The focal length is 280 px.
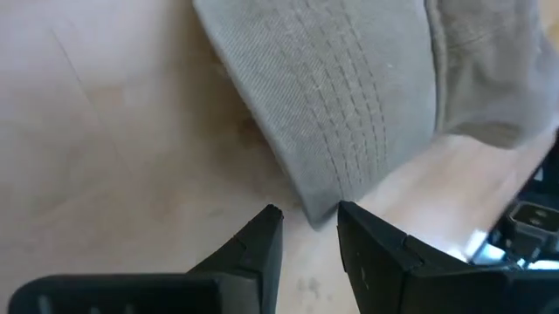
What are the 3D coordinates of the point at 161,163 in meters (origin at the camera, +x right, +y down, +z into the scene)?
(-0.043, 0.001, 0.101)

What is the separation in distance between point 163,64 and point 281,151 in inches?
1.96

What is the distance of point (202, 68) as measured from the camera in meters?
0.101

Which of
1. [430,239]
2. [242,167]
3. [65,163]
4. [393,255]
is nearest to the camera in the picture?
[393,255]

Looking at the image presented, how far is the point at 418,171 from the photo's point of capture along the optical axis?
0.200 m

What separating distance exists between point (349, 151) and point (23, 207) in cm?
10.6

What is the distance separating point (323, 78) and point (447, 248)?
9.27 inches

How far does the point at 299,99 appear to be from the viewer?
0.096 m

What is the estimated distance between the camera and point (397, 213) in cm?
19.3

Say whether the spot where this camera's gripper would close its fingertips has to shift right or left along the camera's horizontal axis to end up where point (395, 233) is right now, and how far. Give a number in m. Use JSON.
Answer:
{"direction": "right", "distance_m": 0.021}

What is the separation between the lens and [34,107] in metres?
0.078

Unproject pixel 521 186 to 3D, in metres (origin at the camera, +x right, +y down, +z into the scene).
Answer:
(0.316, 0.034, 0.368)

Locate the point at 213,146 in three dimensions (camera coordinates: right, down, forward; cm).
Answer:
(-2.6, -0.5, 11.0)

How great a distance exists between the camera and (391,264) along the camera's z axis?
65 millimetres

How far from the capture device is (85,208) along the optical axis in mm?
90

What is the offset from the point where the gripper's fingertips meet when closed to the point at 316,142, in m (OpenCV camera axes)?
(0.002, -0.025, -0.008)

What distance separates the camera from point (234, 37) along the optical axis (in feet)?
0.282

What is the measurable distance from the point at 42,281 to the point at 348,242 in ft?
0.257

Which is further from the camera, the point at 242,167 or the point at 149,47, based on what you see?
the point at 242,167

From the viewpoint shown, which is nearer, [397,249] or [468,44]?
[397,249]

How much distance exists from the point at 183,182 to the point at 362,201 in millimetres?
105

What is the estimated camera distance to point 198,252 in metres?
0.116

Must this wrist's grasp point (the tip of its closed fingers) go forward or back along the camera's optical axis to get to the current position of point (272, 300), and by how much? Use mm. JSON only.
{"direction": "back", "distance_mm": 30}

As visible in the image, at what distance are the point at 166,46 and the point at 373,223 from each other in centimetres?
8.8

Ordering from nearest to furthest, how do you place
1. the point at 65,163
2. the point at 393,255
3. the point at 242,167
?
1. the point at 393,255
2. the point at 65,163
3. the point at 242,167

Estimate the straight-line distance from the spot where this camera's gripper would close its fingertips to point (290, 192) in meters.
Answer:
0.026

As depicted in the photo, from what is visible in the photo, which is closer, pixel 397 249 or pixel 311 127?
pixel 397 249
